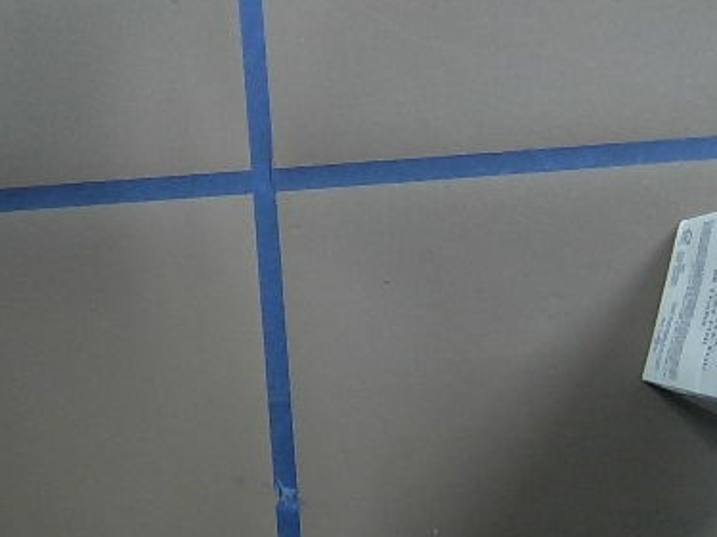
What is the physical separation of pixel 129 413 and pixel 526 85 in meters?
0.217

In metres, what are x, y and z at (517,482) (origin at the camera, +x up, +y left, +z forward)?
(-0.091, -0.067, 0.374)

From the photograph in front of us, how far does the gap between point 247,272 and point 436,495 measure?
0.124 meters

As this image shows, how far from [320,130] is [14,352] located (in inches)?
6.27

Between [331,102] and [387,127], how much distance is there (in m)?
0.025

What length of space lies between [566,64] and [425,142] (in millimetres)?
67

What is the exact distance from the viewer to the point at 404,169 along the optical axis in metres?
0.377

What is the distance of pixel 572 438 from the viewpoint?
14.78 inches

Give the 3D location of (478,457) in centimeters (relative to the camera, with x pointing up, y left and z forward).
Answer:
(-8.0, -5.1, 37.4)

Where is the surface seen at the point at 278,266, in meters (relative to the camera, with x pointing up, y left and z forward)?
(0.001, 0.034, 0.375)

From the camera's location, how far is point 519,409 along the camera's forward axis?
37.5 centimetres

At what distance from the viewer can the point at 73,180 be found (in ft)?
1.226

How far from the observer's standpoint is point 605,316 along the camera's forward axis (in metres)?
0.377

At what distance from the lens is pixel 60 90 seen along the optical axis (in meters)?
0.375

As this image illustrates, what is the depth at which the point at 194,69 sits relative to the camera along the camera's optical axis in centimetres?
37.6

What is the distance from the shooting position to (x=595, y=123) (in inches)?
14.94

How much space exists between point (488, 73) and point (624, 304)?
113 millimetres

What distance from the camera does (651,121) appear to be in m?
0.380
